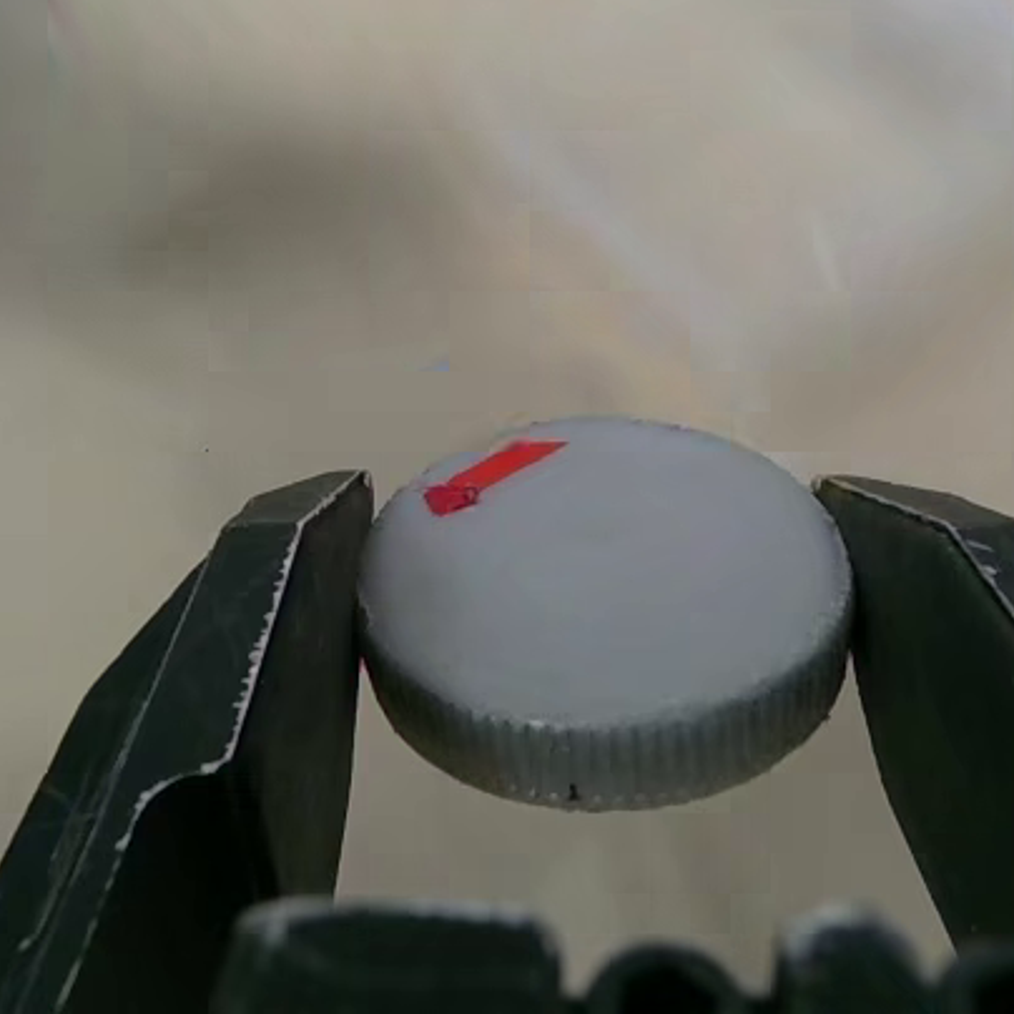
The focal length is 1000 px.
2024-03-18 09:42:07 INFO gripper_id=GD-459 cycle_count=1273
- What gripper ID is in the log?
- The gripper ID in the log is GD-459.
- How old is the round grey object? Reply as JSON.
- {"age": null, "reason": "The photo can't show how old it is."}
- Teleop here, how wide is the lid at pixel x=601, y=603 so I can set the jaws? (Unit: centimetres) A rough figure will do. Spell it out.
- Four centimetres
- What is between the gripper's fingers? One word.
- Lid
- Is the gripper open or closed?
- Partly open, closed around an object
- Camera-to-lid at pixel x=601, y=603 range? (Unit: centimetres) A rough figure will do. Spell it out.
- Nine centimetres
